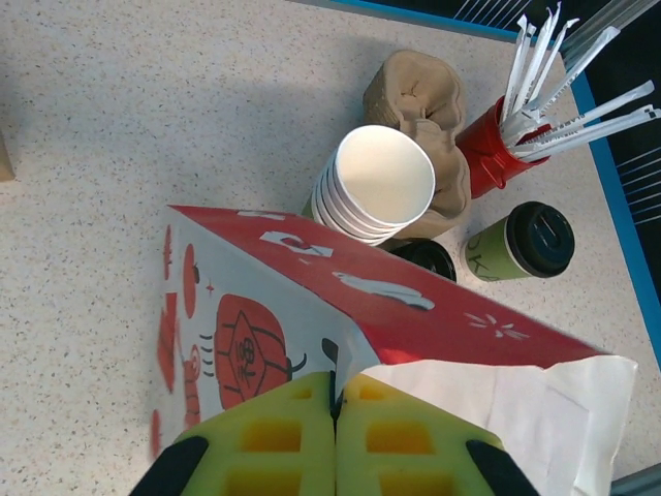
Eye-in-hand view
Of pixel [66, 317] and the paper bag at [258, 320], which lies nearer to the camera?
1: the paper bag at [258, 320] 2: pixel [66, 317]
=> 1
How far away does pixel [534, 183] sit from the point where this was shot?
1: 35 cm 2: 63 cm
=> 2
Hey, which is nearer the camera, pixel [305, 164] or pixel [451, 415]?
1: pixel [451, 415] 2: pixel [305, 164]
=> 1
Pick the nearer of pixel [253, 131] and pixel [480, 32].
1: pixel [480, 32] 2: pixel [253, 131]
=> 2
